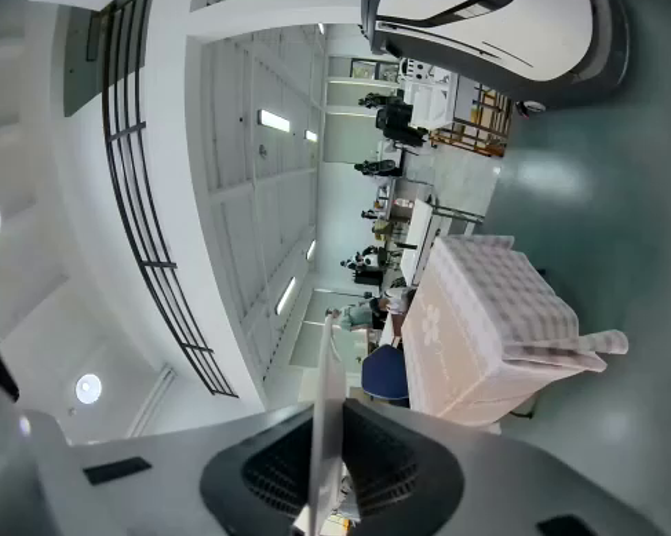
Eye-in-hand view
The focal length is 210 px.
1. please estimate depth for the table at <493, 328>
0.39 m
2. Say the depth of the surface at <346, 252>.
5.83 m
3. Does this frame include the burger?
no
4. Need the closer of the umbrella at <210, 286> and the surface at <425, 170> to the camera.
not in the image
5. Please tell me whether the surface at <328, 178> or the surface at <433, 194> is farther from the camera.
the surface at <328, 178>
